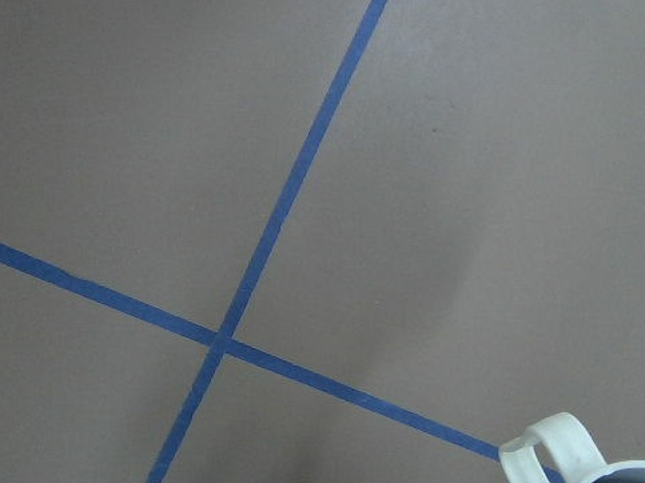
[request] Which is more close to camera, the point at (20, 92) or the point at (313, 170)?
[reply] the point at (20, 92)
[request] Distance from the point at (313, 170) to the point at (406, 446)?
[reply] about 20.5 cm
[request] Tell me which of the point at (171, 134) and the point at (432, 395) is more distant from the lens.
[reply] the point at (432, 395)
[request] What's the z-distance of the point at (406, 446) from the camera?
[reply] about 43.6 cm
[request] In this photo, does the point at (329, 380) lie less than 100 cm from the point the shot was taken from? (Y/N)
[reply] Y
